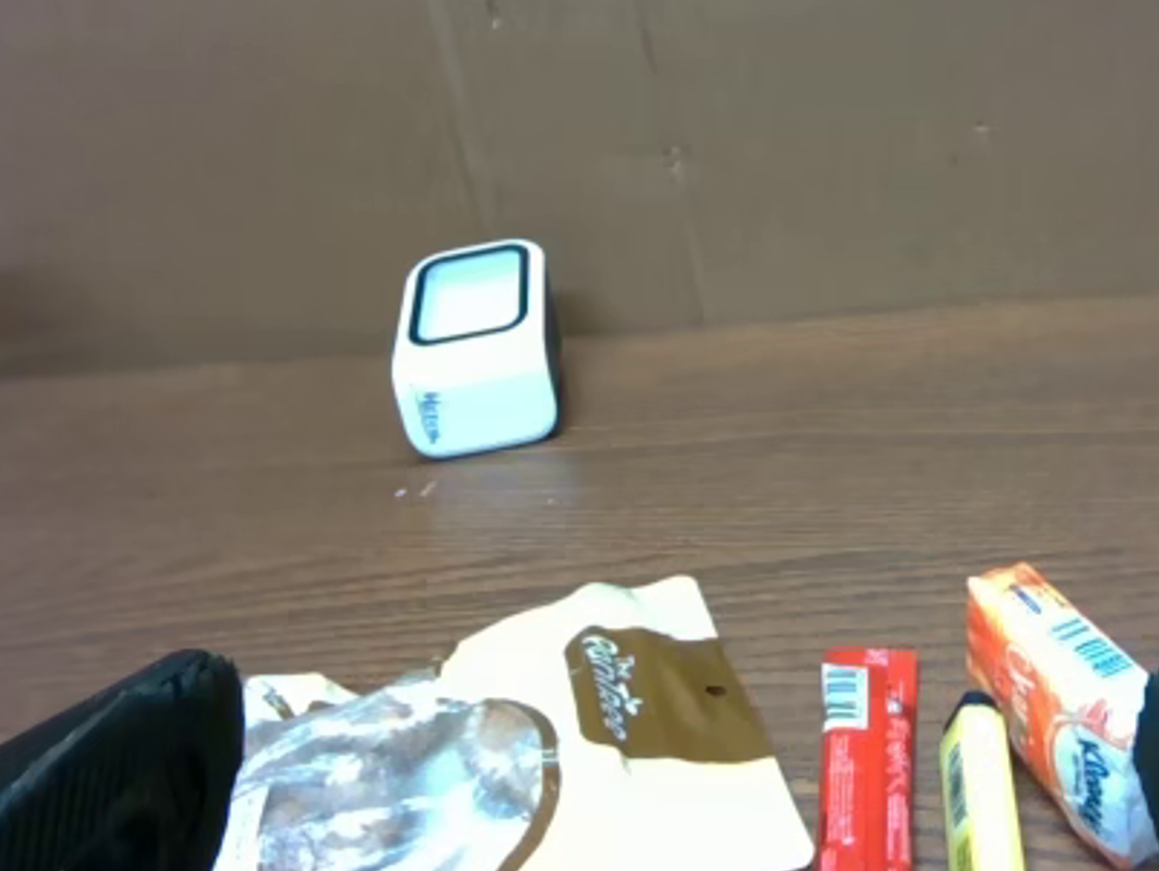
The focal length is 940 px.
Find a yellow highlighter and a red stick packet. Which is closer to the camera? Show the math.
Yellow highlighter: at (975, 751), depth ≈ 27.6 cm
Red stick packet: at (866, 679), depth ≈ 32.8 cm
Comparison: 27.6 < 32.8
Closer to the camera: yellow highlighter
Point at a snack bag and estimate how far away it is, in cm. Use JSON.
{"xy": [1065, 682], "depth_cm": 26.0}
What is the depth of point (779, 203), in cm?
60.7
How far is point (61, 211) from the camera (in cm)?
74.8
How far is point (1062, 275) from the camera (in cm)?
58.6
